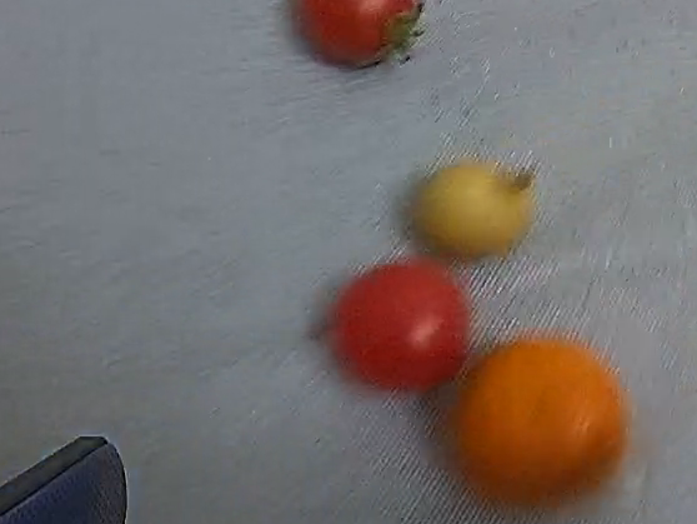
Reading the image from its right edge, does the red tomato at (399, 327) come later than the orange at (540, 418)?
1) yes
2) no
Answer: 1
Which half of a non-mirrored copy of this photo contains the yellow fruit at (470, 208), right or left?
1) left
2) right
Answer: 2
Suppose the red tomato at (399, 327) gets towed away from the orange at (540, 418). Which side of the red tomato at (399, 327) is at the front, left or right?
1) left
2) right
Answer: 1
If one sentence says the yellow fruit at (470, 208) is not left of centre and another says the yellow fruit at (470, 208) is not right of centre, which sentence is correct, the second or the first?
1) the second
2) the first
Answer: 2
